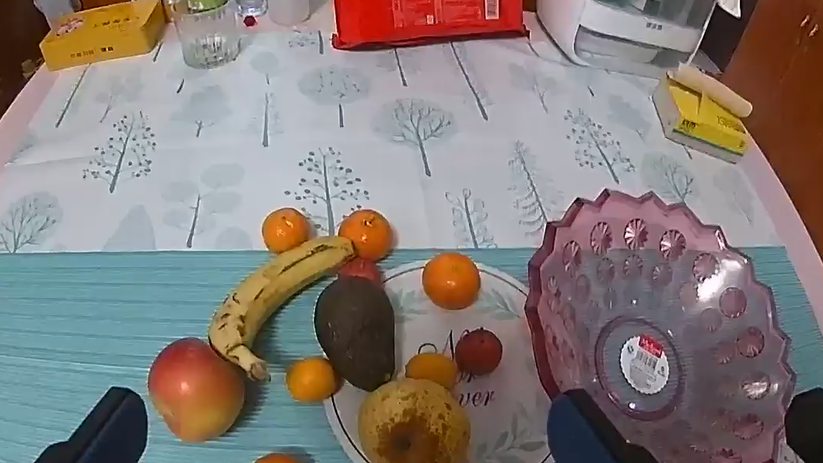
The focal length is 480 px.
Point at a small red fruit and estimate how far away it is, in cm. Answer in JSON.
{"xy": [476, 353], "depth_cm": 33.4}
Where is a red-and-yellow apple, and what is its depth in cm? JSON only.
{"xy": [195, 388], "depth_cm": 27.9}
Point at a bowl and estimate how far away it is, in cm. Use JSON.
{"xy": [645, 311], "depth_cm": 37.3}
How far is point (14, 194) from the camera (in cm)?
44.9
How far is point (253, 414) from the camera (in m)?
0.329
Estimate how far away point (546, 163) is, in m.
0.485
